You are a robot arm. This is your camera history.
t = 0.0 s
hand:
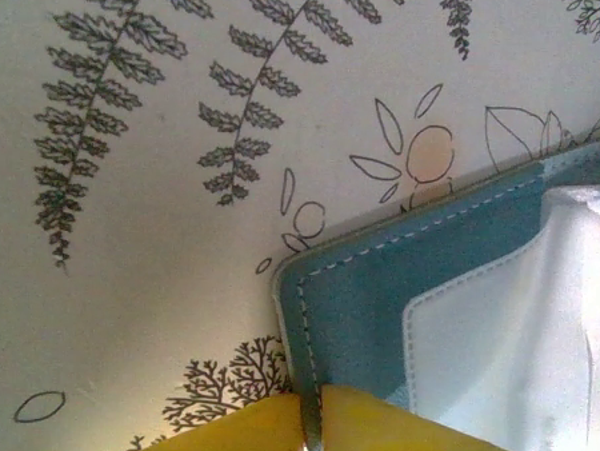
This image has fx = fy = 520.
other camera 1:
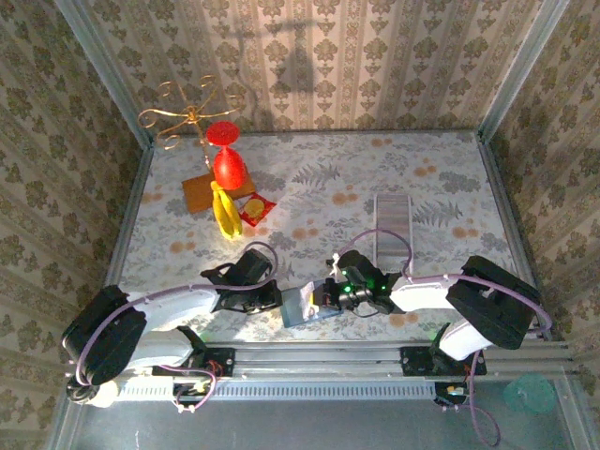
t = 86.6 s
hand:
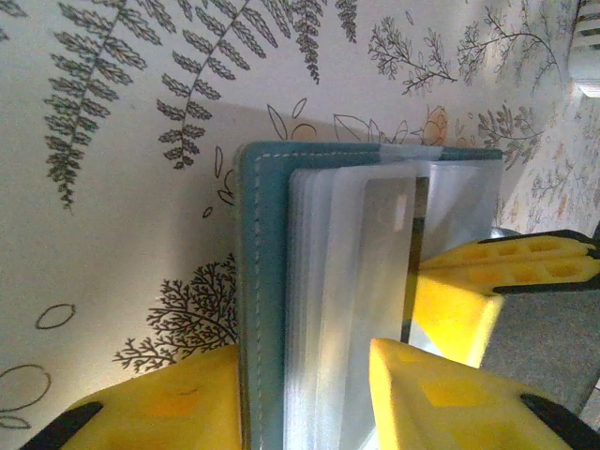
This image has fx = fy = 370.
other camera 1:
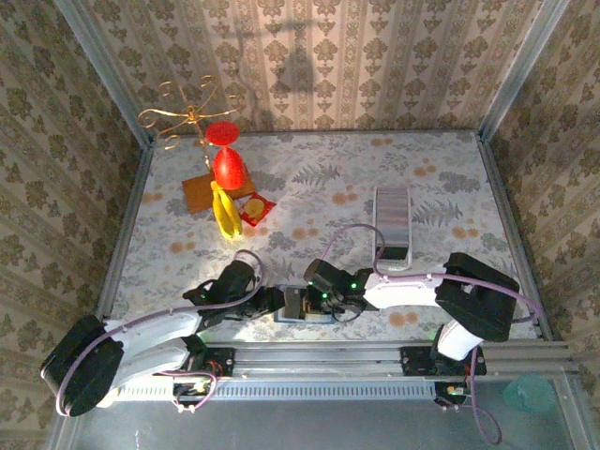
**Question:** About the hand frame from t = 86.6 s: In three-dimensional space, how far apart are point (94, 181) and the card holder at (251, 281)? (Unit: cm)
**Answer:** ~3.7 cm

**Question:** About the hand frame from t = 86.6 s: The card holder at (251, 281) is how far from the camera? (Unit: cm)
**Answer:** ~8.0 cm

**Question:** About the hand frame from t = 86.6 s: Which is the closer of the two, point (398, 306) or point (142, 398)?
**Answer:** point (142, 398)

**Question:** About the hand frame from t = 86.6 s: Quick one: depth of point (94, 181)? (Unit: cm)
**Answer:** ~6.8 cm

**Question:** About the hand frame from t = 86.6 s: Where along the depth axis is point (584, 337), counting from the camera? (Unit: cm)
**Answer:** ~10.8 cm

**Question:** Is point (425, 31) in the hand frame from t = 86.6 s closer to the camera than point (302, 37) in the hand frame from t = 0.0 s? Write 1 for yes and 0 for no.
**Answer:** 0

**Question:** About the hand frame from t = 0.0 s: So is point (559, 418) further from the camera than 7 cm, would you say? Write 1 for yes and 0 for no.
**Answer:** 1

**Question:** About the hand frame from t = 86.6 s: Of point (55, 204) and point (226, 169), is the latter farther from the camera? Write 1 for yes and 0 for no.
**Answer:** 1

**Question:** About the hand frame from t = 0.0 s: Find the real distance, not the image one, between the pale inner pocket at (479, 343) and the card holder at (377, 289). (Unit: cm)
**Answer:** ~3.1 cm

